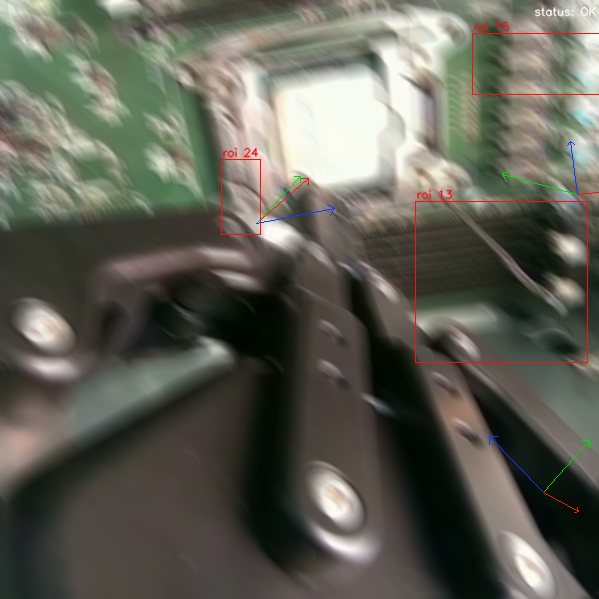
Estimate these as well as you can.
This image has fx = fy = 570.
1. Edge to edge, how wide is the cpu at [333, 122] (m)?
about 0.044 m
